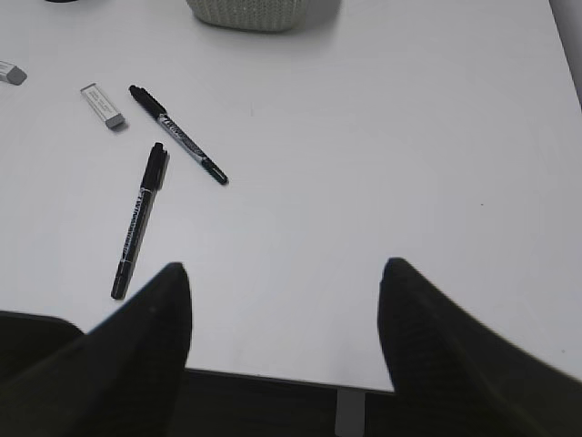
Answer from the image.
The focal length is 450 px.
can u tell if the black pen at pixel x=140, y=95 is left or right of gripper Left.
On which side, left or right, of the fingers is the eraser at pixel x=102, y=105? Left.
